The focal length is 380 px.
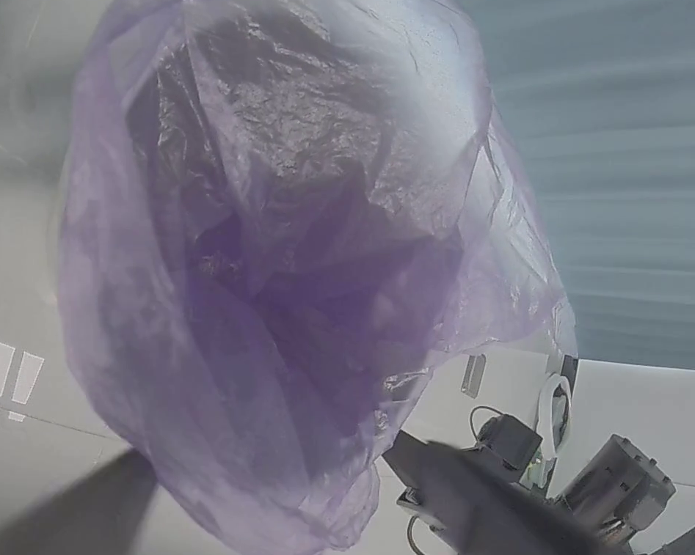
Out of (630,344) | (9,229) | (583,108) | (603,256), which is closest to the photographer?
(9,229)

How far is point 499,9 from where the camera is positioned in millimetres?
626

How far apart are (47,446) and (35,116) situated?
29.3cm

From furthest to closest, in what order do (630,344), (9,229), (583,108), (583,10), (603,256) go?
1. (630,344)
2. (603,256)
3. (583,108)
4. (583,10)
5. (9,229)

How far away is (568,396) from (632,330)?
55.6cm

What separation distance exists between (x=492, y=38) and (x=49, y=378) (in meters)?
0.896

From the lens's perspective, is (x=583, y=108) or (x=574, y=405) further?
(x=574, y=405)

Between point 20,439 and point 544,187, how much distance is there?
1169mm

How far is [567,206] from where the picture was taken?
3.348 ft

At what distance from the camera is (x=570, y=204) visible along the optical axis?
1005 millimetres

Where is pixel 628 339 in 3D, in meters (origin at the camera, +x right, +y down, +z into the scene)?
(1.345, 0.298, 1.627)

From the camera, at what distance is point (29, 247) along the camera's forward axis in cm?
24.6

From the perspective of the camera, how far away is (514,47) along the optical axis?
0.661 meters

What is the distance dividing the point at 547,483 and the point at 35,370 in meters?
2.372

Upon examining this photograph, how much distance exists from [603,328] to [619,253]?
693 millimetres

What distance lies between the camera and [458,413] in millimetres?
934

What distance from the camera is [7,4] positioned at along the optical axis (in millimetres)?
201

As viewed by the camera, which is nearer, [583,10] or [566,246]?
[583,10]

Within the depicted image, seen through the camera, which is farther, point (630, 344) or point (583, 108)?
point (630, 344)

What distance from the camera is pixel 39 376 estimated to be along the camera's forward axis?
0.253m

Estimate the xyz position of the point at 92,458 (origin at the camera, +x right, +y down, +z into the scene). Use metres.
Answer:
(-0.234, 0.176, 0.290)

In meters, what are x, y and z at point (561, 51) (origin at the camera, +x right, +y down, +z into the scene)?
(0.415, -0.410, 0.609)

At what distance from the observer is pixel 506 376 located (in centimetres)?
124.3
